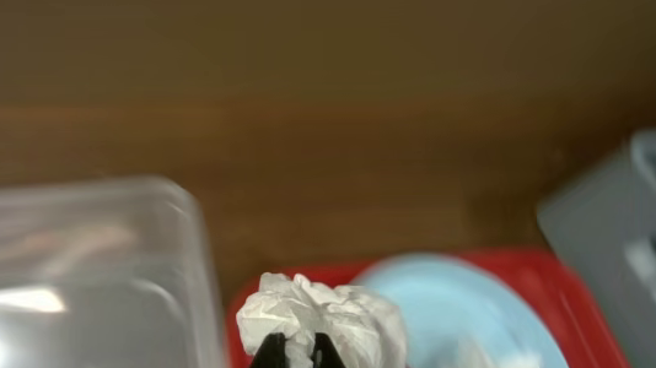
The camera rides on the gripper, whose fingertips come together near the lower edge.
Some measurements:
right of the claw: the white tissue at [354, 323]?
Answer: yes
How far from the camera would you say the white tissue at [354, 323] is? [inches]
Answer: 4 inches
